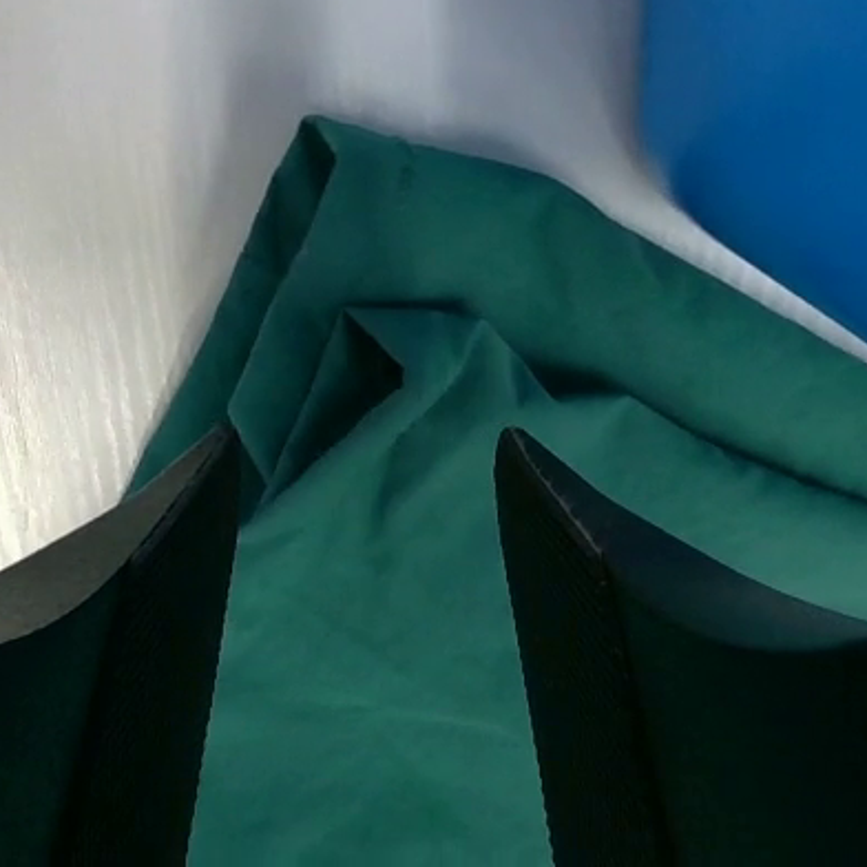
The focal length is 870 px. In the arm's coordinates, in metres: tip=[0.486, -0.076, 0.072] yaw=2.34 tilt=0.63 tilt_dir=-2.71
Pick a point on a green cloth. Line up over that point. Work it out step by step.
Green cloth: at (423, 301)
Where the gripper would land: (324, 383)
Offset right in the image ≈ 0.022 m
Offset up in the image ≈ 0.016 m
Image right, in the arm's axes = (cos(yaw), sin(yaw)) = (cos(2.34), sin(2.34)) = (-0.696, 0.718)
Image up, in the arm's axes = (-sin(yaw), cos(yaw)) = (-0.718, -0.696)
Move = offset right · image right + offset up · image up = 0.022 · (-0.696, 0.718) + 0.016 · (-0.718, -0.696) = (-0.027, 0.005) m
Goal = tip + move = (0.486, -0.076) + (-0.027, 0.005) = (0.459, -0.071) m
Distance to move = √((-0.027)² + 0.005²) = 0.027 m
Lined up before moving (within 0.02 m)? 0.027 ≥ 0.02, so no
